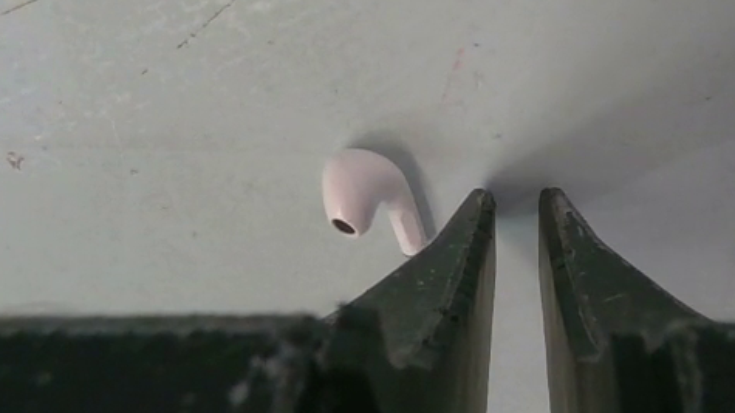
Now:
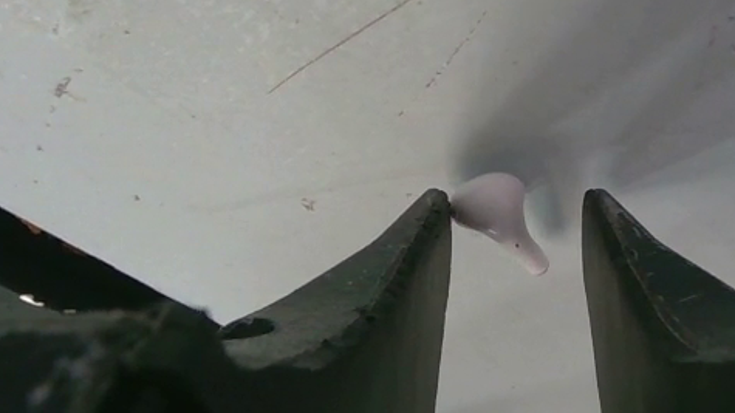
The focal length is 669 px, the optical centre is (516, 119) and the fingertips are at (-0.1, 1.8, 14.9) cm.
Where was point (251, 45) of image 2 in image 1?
out of view
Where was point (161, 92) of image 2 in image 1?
out of view
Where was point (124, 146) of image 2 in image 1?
out of view
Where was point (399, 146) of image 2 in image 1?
[136, 109]
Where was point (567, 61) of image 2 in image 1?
[320, 52]
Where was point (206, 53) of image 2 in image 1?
out of view
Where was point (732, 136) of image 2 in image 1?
[466, 171]
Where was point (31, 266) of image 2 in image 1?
out of view
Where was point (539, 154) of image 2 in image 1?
[278, 151]
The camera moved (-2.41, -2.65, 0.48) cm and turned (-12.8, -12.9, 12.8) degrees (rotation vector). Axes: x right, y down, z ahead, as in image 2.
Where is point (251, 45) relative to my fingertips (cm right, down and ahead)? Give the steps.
In image 1: out of view, so can't triangulate
Depth by eye ≈ 13.2 cm
Right of the camera = (x − centre x) × depth / focal length = (251 − 516) × 13.2 / 669 = -5.2 cm
Down from the camera = (y − centre y) × depth / focal length = (45 − 119) × 13.2 / 669 = -1.5 cm
Offset = (right, down, depth) − fingertips = (-5.2, -1.5, 13.2) − (-0.1, 1.8, 14.9) = (-5.1, -3.3, -1.7) cm
Between the fingers? no
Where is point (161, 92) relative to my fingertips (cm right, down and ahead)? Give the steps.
In image 1: out of view, so can't triangulate
Depth by eye ≈ 14.3 cm
Right of the camera = (x − centre x) × depth / focal length = (161 − 516) × 14.3 / 669 = -7.6 cm
Down from the camera = (y − centre y) × depth / focal length = (92 − 119) × 14.3 / 669 = -0.6 cm
Offset = (right, down, depth) − fingertips = (-7.6, -0.6, 14.3) − (-0.1, 1.8, 14.9) = (-7.5, -2.4, -0.6) cm
Between the fingers? no
